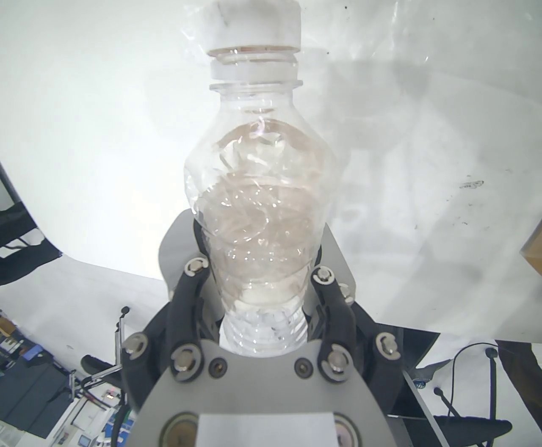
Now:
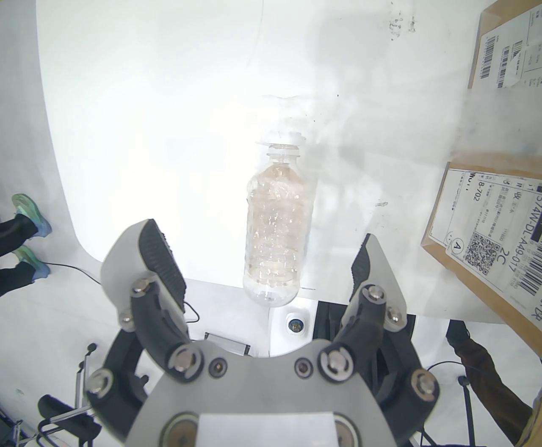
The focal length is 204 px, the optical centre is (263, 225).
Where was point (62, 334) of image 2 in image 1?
[97, 299]
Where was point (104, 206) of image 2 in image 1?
[51, 196]
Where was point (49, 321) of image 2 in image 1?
[84, 288]
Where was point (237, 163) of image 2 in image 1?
[201, 116]
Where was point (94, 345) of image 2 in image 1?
[127, 308]
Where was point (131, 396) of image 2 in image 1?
on the gripper
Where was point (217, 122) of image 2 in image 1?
[154, 41]
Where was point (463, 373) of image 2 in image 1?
[492, 345]
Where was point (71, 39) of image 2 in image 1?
out of view
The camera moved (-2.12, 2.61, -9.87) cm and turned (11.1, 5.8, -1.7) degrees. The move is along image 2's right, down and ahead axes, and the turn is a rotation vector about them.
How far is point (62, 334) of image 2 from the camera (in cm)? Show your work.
Same point in image 1: (97, 299)
Lens distortion: too large to triangulate
Depth by eye ≈ 148.1 cm
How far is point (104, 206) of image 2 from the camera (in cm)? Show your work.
Same point in image 1: (51, 196)
Lens distortion: too large to triangulate
Depth by eye ≈ 28.3 cm
